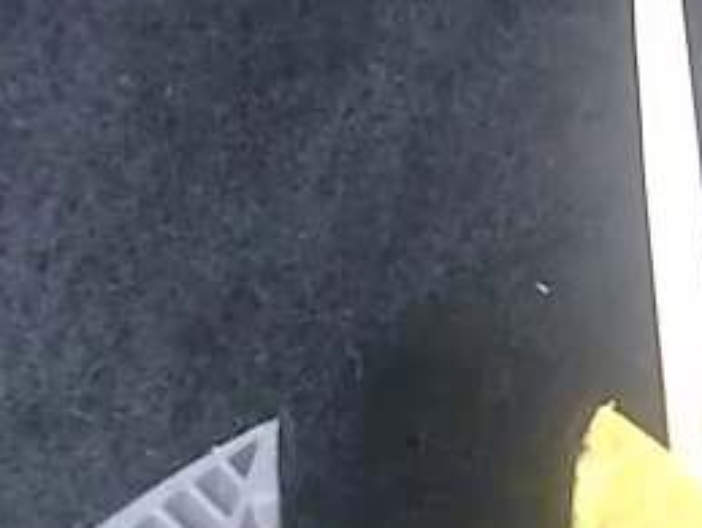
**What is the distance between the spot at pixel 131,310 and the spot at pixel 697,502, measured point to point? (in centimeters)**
6.3 centimeters.

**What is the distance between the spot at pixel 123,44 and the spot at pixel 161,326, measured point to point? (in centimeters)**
3.0 centimeters.

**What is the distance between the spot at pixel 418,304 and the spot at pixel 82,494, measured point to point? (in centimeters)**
4.3 centimeters.

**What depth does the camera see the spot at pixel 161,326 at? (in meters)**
0.135 meters.

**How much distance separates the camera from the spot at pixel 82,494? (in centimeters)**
13.7 centimeters.

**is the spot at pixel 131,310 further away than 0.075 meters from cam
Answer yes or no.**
Yes.

